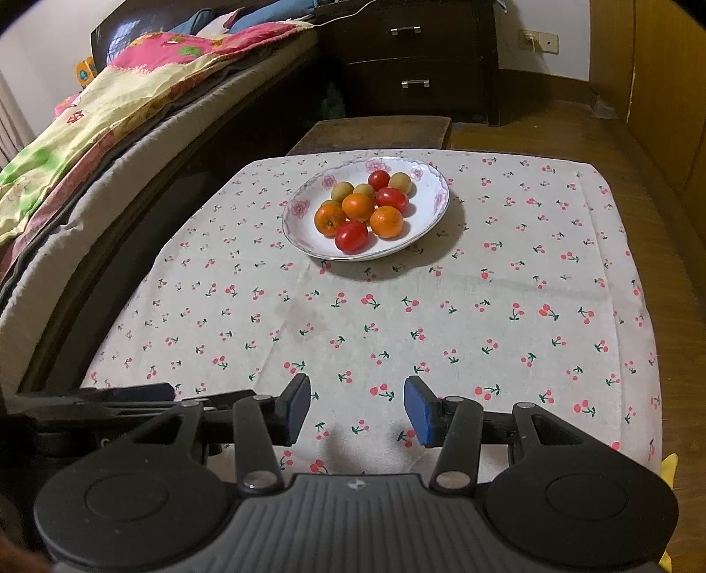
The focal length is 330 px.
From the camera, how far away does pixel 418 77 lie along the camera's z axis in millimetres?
868

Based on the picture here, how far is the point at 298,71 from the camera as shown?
760 millimetres

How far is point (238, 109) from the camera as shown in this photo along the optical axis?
58.4 cm

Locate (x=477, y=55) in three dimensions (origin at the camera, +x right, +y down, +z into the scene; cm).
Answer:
(37.6, -78.0, 74.5)

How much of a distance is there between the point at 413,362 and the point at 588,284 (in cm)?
18.2

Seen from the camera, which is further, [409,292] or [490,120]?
[490,120]

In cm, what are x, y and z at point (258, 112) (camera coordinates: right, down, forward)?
(-22.4, -44.9, 64.2)

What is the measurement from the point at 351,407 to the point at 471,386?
0.308 feet

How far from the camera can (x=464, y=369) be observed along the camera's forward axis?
24.4 centimetres

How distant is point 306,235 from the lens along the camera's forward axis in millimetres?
356

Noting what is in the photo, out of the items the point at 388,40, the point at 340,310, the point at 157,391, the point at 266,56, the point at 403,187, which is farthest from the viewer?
the point at 388,40

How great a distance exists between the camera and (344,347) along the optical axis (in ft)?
0.924

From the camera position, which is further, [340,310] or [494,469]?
[340,310]

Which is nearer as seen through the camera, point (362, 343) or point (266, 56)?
point (362, 343)

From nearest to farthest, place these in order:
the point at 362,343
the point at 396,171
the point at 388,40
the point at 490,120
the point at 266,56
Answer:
1. the point at 362,343
2. the point at 396,171
3. the point at 266,56
4. the point at 388,40
5. the point at 490,120

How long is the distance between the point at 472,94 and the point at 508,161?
0.727 m

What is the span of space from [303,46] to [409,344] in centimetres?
97.1

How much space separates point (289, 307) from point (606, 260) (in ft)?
1.070

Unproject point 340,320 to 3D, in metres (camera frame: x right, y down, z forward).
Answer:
(-0.013, 0.013, 0.298)

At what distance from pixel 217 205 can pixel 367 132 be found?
0.952ft

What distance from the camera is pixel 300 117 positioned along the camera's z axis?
80.8 cm

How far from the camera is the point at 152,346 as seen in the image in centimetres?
32.8

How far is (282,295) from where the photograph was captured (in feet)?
1.085
